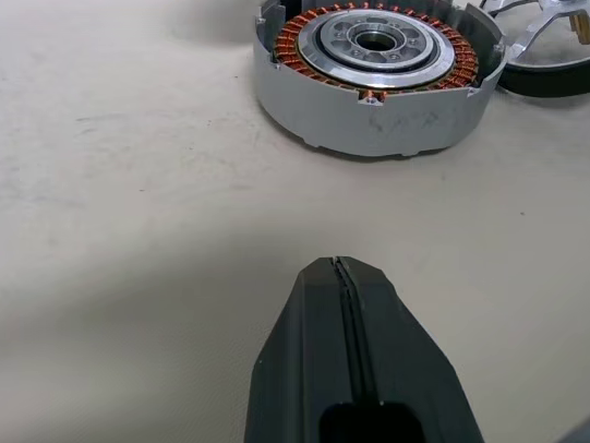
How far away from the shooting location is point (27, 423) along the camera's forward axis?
0.096m

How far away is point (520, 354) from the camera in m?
0.111

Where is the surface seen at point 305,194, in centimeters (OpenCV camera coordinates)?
(0.4, -0.9, 14.5)

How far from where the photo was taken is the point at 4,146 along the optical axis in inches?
6.14

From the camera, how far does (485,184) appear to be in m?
0.150

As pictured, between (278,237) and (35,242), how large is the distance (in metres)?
0.073

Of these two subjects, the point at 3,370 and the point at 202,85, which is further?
the point at 202,85

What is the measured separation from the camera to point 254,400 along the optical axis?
6.6 cm

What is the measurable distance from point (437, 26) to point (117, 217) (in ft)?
0.484

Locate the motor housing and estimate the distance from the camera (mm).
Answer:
(370, 58), 158 mm

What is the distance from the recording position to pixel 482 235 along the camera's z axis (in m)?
0.135

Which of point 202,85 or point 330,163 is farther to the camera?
point 202,85

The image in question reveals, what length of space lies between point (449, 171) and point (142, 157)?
11.0 centimetres

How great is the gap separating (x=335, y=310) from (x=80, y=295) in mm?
80

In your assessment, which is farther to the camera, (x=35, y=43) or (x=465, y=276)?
(x=35, y=43)

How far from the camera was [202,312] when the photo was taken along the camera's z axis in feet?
0.379

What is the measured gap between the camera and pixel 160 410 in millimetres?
99

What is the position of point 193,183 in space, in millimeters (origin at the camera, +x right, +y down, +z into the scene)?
(-34, -13, 147)
